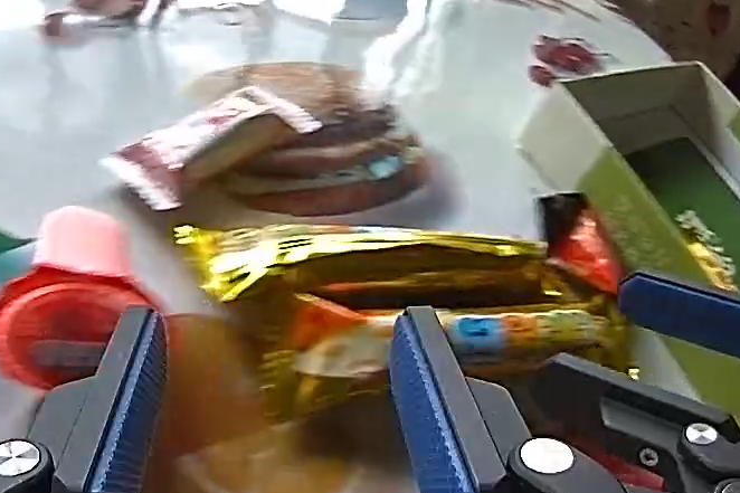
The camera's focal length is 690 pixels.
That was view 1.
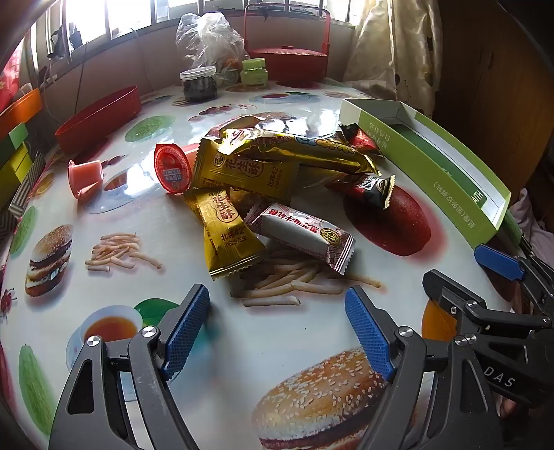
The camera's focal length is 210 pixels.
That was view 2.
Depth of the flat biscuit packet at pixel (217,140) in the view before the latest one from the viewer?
about 0.229 m
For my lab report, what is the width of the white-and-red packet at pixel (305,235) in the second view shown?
about 0.024 m
